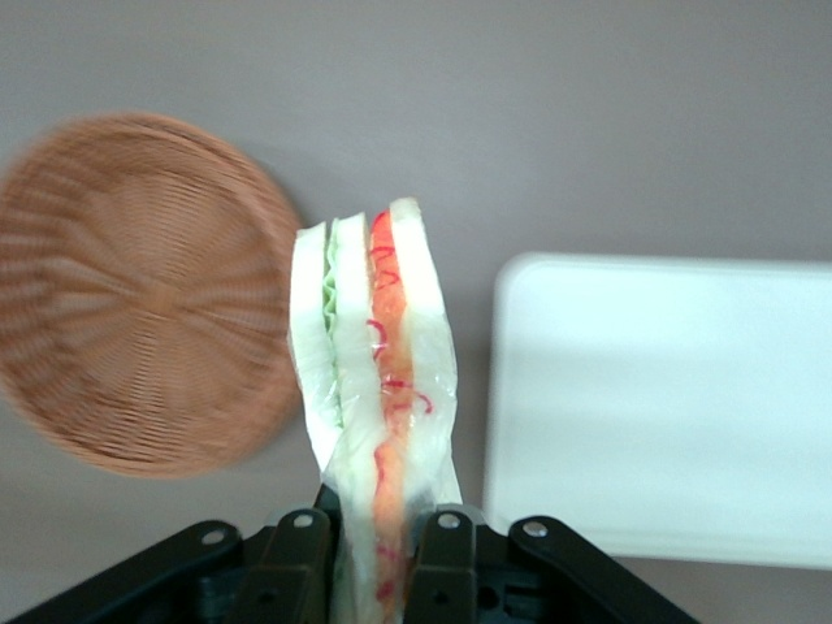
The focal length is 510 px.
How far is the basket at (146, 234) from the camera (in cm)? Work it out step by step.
Real span ~ 28.9 cm
Edge pixels: (149, 115), (149, 476)
Apparent span = 476 - 115 = 361 px
Distance from the camera = focal length * real span / apparent span = 510 * 28.9 / 361 = 40.8 cm
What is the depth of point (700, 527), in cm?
45.3
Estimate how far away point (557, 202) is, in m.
0.425
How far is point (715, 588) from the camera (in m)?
0.464
